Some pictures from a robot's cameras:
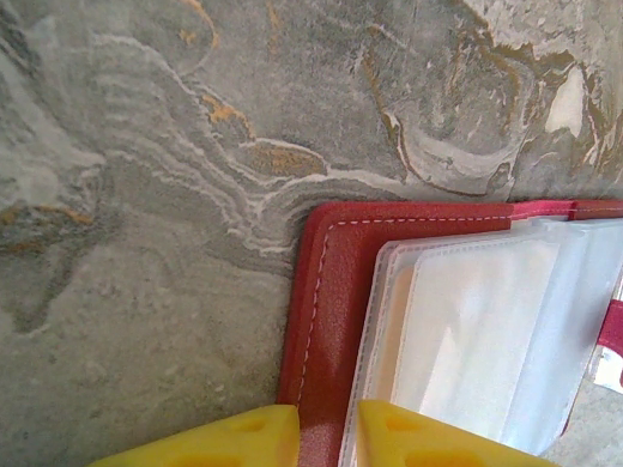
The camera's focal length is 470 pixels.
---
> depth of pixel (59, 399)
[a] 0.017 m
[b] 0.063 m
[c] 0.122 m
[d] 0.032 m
[b]
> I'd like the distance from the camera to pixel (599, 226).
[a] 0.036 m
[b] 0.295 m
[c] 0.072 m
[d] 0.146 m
[d]
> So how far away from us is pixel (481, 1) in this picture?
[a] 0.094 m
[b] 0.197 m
[a]
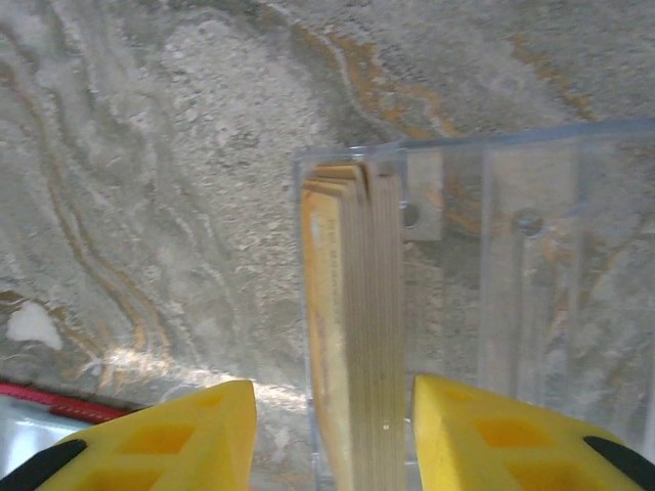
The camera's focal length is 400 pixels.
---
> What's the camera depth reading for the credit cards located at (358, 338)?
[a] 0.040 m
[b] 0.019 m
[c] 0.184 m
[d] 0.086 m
[d]
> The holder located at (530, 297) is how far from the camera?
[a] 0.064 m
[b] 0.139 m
[b]
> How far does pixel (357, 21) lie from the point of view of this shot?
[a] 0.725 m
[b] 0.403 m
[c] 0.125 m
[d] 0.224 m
[c]
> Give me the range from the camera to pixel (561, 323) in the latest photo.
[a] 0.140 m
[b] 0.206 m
[a]
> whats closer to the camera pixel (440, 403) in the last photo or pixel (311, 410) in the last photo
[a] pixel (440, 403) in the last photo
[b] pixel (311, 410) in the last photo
[a]
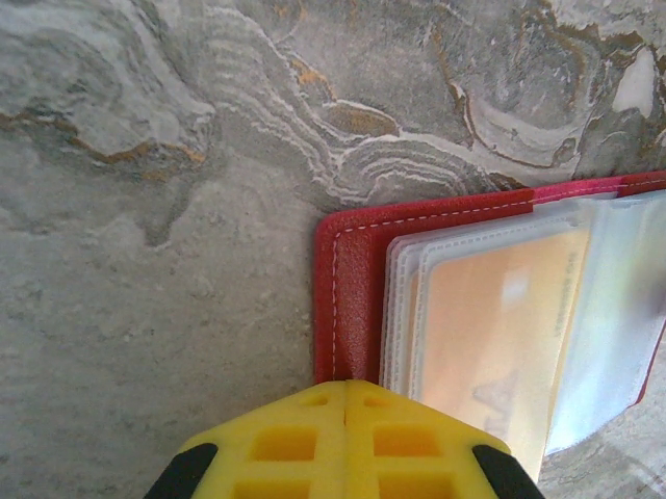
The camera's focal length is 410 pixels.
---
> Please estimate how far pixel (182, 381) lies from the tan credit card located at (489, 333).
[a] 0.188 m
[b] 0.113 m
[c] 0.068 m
[c]
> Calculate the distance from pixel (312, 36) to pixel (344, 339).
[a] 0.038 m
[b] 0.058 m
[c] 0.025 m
[b]
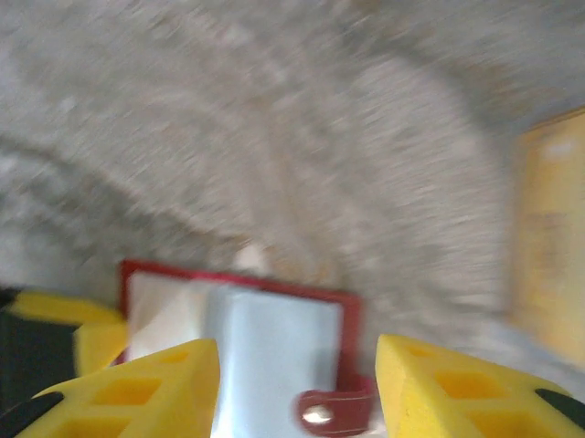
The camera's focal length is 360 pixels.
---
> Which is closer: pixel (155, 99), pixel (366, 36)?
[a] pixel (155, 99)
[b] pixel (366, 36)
[b]
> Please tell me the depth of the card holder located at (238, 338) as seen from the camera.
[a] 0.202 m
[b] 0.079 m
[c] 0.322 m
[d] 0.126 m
[a]
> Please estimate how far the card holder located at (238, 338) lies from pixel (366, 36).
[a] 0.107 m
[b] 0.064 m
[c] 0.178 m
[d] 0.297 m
[c]
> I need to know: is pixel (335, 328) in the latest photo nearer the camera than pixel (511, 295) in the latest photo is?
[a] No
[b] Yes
[a]
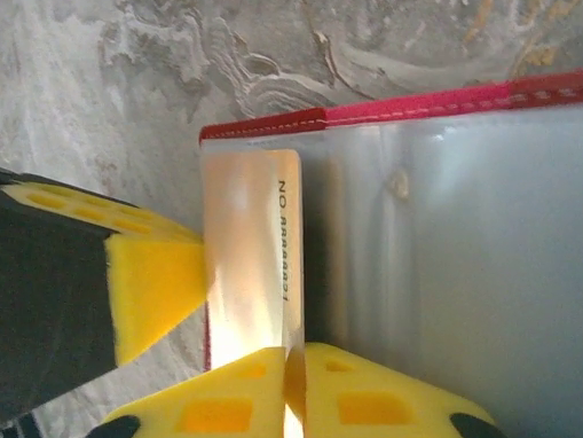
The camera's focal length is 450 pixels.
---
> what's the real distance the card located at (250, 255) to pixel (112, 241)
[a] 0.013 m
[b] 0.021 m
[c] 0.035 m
[c]
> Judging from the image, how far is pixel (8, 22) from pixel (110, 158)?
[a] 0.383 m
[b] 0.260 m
[b]
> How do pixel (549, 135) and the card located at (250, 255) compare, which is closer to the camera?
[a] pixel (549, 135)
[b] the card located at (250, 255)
[a]
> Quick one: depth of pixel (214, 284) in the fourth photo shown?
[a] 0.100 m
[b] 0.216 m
[b]
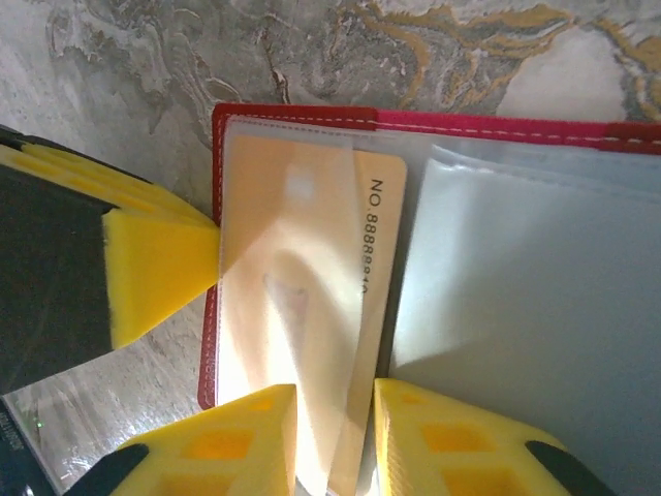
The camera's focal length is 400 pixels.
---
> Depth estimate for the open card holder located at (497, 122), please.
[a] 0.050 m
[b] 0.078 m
[b]
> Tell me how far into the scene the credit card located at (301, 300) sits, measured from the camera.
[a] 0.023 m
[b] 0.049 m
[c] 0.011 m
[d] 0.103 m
[d]
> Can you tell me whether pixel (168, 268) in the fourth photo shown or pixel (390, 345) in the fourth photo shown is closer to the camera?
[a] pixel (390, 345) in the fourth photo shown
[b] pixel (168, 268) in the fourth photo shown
[a]
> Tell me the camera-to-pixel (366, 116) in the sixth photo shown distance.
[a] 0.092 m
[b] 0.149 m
[a]
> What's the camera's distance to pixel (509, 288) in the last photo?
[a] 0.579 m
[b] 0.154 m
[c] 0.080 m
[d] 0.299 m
[c]
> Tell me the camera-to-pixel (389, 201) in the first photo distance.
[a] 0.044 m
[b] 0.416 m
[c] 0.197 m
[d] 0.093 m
[d]
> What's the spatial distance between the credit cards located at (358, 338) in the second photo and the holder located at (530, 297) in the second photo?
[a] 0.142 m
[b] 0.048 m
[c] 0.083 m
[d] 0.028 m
[c]
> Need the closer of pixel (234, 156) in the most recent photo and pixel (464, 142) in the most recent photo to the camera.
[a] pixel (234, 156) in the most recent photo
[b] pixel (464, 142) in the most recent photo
[b]
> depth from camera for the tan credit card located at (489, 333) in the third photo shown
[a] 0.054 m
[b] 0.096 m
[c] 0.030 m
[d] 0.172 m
[b]
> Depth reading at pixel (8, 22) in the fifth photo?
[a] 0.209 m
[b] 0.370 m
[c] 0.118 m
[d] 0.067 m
[b]
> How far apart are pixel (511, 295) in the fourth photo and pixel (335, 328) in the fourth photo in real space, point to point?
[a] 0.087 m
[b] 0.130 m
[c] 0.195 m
[a]
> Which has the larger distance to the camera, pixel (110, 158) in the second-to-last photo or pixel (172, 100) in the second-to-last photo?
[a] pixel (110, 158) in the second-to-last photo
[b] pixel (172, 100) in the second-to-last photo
[a]
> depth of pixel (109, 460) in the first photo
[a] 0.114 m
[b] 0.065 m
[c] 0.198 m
[b]
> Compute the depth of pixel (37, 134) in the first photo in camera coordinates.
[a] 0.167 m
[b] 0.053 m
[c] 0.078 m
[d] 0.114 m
[b]
